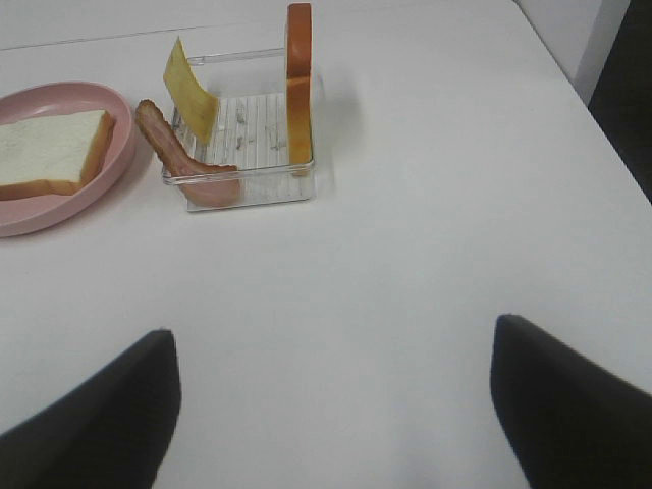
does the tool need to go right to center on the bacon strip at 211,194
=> nope
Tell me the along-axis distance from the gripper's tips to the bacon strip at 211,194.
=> about 34.1 cm
